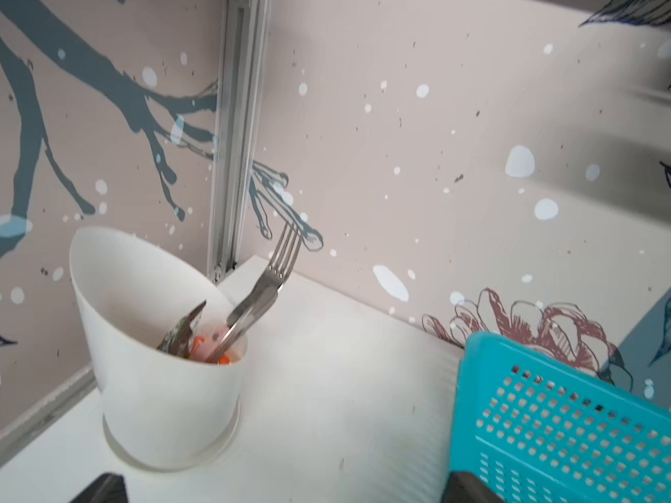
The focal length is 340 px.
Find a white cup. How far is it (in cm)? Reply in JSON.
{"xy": [165, 373], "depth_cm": 20.7}
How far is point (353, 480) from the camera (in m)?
0.313
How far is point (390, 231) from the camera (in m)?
0.474
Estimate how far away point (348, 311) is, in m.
0.512
